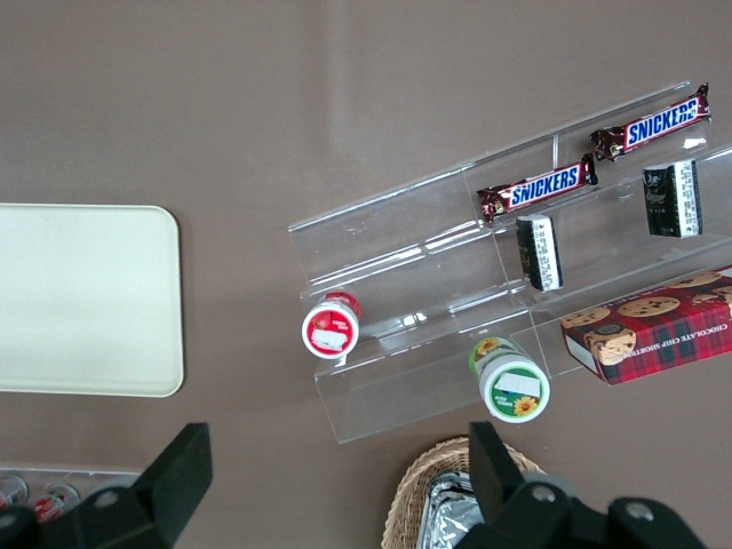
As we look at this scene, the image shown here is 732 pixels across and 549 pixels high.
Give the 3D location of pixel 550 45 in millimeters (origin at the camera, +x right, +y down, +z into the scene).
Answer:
(202, -257, 520)

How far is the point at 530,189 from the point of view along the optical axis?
18.60 inches

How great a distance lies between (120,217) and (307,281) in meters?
0.252

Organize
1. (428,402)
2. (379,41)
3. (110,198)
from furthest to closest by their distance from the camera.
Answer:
(110,198)
(379,41)
(428,402)

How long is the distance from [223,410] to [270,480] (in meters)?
0.116

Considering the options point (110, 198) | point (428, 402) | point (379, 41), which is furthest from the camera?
point (110, 198)

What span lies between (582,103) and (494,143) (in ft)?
0.352

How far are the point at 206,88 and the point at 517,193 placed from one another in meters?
0.387

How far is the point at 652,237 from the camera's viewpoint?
0.539 m

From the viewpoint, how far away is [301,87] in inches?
21.34

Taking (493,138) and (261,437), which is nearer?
(493,138)

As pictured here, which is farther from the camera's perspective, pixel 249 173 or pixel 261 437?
pixel 261 437

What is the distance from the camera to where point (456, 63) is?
0.527 meters

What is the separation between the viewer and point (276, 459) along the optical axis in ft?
2.006

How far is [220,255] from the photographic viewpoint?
0.578m

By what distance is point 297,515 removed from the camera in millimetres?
620

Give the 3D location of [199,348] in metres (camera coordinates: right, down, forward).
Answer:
(-0.228, 0.101, 0.597)

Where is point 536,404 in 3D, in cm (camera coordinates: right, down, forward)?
(12.5, 10.2, 34.8)

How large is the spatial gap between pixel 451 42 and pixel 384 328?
34.7cm

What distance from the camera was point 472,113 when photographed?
0.533 meters

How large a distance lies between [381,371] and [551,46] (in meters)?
0.431

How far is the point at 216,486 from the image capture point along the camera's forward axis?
0.645 meters
